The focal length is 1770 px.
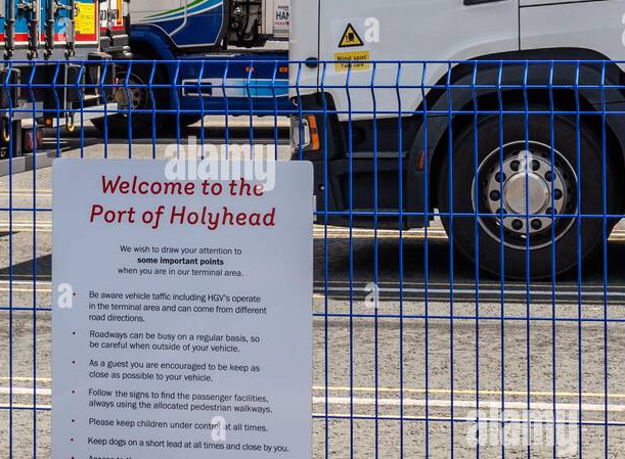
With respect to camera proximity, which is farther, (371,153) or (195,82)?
(371,153)

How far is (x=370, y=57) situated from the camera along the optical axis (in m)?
10.5

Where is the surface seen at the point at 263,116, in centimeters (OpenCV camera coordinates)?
(-14, -32, 495)

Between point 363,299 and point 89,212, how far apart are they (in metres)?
6.12

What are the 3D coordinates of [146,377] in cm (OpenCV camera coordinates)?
(-40, 36, 428)

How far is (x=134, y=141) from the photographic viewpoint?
5.57 metres

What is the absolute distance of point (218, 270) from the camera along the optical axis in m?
4.26

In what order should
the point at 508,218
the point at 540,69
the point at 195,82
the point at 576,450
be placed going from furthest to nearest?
the point at 540,69 → the point at 576,450 → the point at 195,82 → the point at 508,218

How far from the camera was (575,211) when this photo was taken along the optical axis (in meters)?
9.93

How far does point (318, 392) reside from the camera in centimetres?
768

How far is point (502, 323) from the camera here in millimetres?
4601

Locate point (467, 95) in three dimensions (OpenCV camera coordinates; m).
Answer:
(0.92, -0.79, 10.48)

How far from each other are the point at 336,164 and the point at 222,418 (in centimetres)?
534

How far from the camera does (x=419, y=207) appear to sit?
29.8ft

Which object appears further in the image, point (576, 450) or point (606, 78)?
point (606, 78)

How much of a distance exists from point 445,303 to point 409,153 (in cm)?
93

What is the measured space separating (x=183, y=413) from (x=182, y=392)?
0.05 meters

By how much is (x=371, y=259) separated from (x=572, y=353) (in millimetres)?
3304

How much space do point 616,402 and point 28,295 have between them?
300 cm

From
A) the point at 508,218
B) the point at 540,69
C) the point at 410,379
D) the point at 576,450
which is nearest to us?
the point at 508,218

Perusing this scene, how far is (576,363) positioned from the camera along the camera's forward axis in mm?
8656

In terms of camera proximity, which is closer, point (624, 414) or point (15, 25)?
point (624, 414)

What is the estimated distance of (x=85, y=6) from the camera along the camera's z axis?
1368 cm
